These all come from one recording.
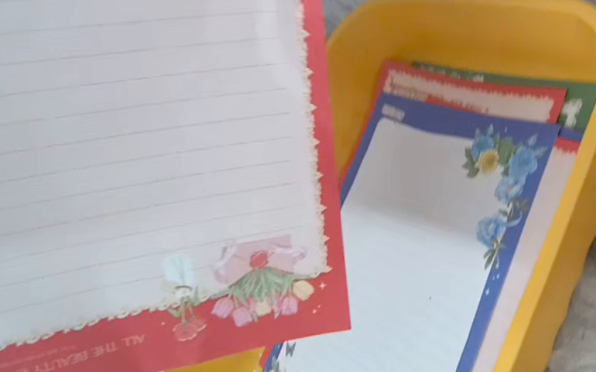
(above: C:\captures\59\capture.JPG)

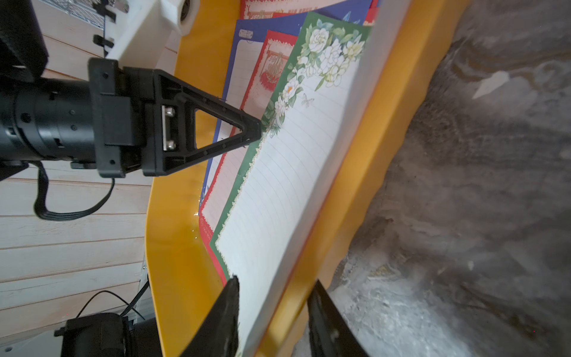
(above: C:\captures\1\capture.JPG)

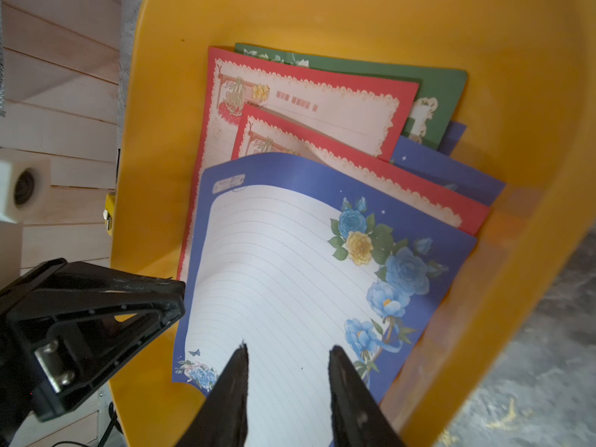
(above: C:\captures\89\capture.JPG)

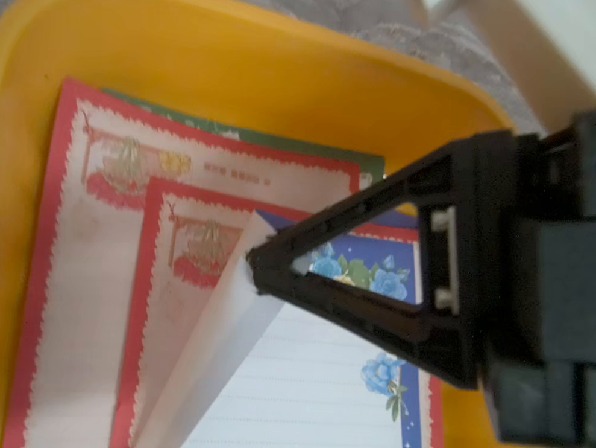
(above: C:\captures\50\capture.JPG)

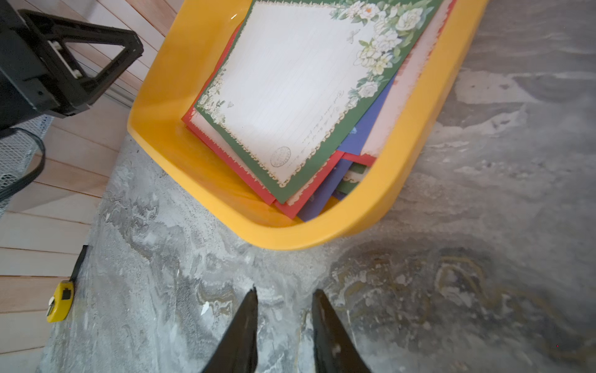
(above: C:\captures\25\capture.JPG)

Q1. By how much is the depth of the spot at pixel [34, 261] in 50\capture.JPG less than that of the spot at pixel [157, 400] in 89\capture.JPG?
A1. 4.2 inches.

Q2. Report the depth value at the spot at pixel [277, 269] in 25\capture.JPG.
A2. 6.2 inches.

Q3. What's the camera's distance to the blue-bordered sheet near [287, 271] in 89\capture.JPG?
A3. 6.6 inches.

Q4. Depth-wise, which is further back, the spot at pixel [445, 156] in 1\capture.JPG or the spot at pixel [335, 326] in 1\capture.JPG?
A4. The spot at pixel [445, 156] in 1\capture.JPG.

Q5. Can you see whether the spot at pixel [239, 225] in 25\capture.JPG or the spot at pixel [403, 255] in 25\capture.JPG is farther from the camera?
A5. The spot at pixel [403, 255] in 25\capture.JPG.

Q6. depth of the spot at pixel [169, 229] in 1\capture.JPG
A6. 11.0 inches.

